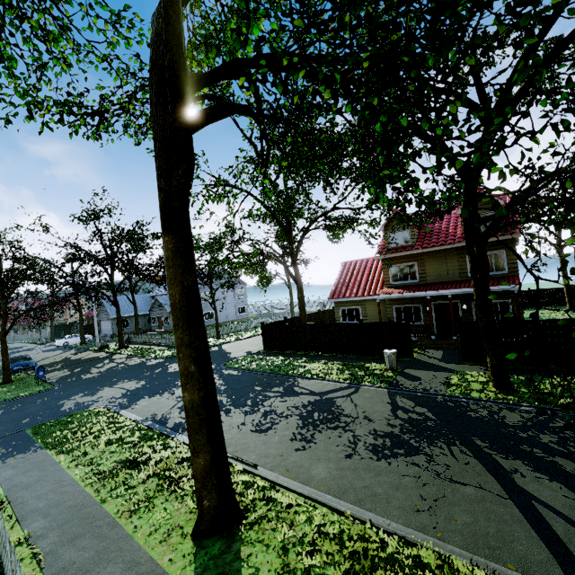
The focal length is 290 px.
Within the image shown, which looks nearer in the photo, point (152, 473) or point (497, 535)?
point (497, 535)

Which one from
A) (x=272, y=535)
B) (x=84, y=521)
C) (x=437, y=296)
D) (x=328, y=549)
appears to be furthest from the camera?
(x=437, y=296)

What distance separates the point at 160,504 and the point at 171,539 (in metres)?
1.20

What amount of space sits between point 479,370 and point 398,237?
10932 mm

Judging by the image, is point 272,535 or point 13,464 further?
point 13,464

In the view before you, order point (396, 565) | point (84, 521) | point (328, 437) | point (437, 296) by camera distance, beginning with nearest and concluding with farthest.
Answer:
point (396, 565)
point (84, 521)
point (328, 437)
point (437, 296)

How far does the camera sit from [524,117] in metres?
2.91

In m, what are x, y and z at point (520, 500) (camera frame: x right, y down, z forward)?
(4.63, 4.24, 5.71)

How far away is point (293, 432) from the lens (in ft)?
30.9

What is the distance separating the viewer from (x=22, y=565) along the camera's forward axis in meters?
5.30

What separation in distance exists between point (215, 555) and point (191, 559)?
0.41 m

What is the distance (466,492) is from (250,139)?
1891cm

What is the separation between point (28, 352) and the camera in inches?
1564

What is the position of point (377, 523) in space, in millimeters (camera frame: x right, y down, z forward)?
(1729, 4515, 5504)

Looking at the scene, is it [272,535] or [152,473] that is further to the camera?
[152,473]

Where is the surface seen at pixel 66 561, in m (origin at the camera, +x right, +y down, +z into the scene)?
(-4.05, 5.03, 5.27)

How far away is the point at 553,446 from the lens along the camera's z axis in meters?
7.30

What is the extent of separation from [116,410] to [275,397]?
7.44 m

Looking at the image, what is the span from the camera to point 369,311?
2362cm

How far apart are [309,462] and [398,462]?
2285mm

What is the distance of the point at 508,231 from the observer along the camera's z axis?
16844 mm

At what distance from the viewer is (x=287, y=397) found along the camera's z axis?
1258cm

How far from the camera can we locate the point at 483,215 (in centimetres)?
1780
